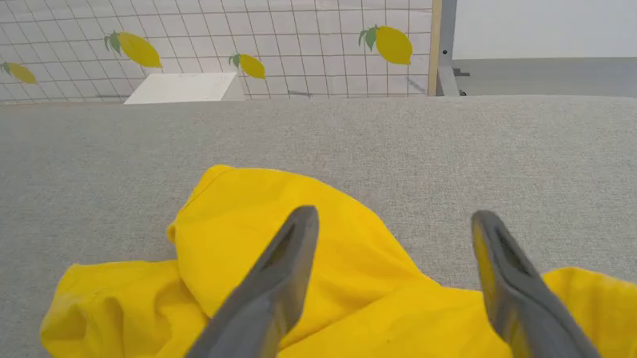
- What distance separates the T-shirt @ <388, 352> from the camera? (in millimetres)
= 201
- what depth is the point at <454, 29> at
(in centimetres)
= 98.9
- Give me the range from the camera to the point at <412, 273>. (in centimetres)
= 23.4
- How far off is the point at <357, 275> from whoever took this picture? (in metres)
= 0.236
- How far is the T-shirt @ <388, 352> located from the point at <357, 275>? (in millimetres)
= 50
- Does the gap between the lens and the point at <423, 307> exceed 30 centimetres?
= No
